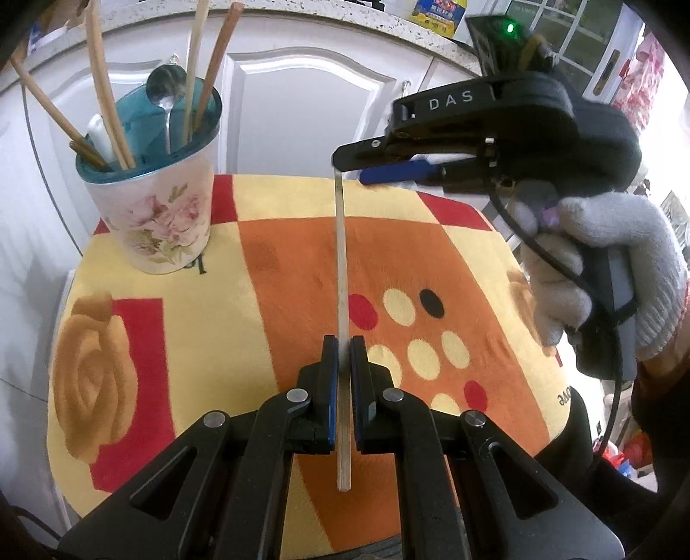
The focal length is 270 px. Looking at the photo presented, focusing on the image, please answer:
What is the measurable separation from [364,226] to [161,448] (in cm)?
29.4

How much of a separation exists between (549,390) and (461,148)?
31.8 cm

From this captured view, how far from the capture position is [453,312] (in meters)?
0.265

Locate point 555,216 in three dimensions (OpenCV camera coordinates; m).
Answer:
(0.100, -0.031, 0.092)

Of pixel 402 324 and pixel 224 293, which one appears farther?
pixel 402 324

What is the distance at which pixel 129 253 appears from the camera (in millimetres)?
170

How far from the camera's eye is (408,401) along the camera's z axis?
0.253 ft

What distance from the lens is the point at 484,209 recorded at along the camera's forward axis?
83.4 centimetres

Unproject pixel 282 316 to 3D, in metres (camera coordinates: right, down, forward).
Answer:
(-0.048, 0.029, 0.213)

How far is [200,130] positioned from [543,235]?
0.238 metres

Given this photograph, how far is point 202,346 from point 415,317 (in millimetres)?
192

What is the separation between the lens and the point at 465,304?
0.278 m

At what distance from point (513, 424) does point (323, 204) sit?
1.082ft

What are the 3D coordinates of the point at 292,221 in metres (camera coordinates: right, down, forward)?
(-0.053, -0.065, 0.277)

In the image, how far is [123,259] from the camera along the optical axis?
0.635 feet

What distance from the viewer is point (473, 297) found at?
290 millimetres

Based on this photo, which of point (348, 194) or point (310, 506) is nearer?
point (310, 506)

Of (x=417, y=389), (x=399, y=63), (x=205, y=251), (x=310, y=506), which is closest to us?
(x=310, y=506)

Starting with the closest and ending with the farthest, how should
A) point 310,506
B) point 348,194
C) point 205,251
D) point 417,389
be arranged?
point 310,506, point 417,389, point 205,251, point 348,194

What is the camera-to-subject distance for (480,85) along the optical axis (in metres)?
0.074

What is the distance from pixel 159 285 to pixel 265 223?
12.5cm

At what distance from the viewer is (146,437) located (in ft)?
0.411

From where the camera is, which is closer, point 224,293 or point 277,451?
point 277,451
